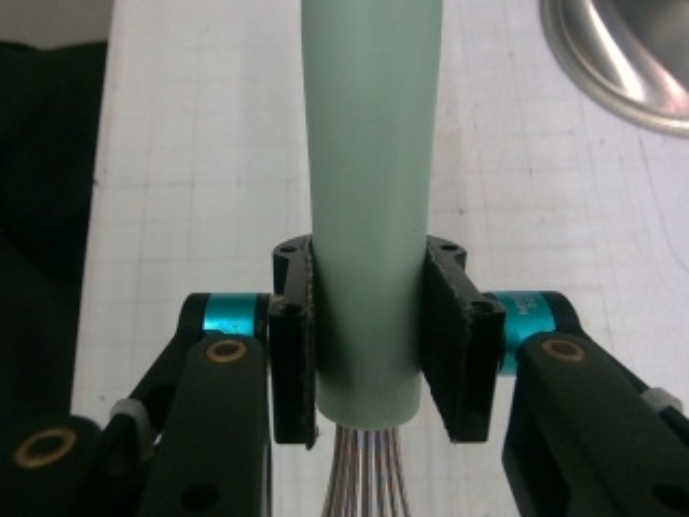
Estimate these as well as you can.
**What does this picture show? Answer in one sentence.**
A black two-jawed gripper is grasping the pale green handle of a wire utensil that looks like a whisk, above a white gridded surface.

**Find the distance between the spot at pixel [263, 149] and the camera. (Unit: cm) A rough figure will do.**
~23 cm

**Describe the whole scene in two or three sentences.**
A black robotic gripper with bright teal accents is holding a pale green handle with several metal wires coming out of its lower end. Below is a white surface marked with faint grid lines. Part of a shiny metal object with a curved rim shows in the top right corner, and there is a dark area along the left side.

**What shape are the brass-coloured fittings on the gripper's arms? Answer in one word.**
Round

